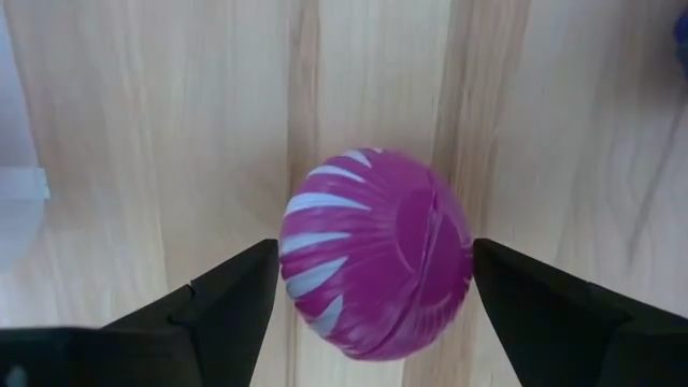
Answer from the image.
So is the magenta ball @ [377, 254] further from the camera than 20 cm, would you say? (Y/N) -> N
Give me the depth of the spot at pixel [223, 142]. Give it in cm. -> 11.5 cm
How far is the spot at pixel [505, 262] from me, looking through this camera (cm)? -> 8.8 cm
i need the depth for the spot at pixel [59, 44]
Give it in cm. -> 11.0 cm
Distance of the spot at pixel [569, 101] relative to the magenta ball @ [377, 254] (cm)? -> 7.7 cm
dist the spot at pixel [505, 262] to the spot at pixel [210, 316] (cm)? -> 7.0 cm
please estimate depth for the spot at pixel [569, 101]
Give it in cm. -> 10.4 cm
